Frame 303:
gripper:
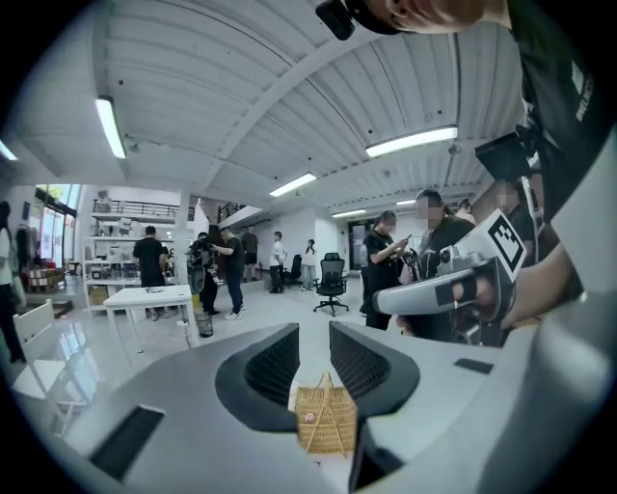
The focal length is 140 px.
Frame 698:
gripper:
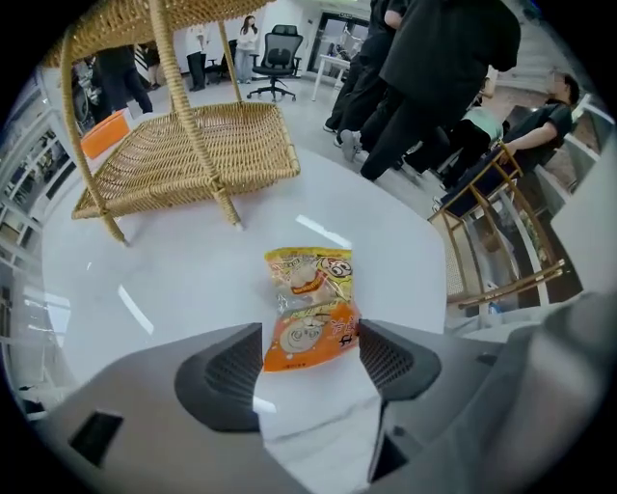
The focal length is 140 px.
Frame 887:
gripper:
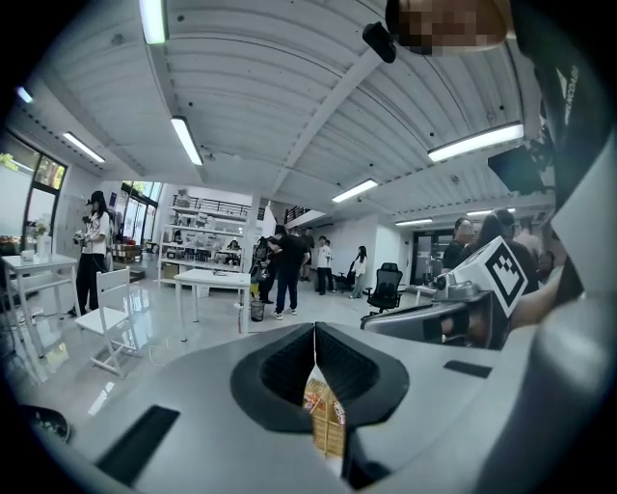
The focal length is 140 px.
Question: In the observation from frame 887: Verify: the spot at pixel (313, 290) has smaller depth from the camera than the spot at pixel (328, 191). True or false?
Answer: False

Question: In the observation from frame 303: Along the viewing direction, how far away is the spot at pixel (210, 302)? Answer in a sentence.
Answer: The camera sees the spot at pixel (210, 302) at a depth of 7.2 feet.

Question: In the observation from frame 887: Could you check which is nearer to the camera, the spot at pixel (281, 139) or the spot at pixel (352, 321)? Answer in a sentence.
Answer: Looking at the spot at pixel (281, 139) and the spot at pixel (352, 321), what sits nearer the lens is the spot at pixel (281, 139).

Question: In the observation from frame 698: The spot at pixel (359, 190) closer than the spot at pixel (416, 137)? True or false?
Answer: True

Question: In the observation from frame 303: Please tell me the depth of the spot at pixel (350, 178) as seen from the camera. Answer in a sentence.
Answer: The photo places the spot at pixel (350, 178) at a depth of 9.6 feet.

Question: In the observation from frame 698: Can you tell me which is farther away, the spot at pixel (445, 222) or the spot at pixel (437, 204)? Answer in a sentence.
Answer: Looking at the spot at pixel (445, 222) and the spot at pixel (437, 204), the one further back is the spot at pixel (437, 204).

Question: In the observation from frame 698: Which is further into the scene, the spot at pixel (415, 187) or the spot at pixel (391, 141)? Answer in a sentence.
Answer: Out of the spot at pixel (415, 187) and the spot at pixel (391, 141), the one further from the camera is the spot at pixel (415, 187).

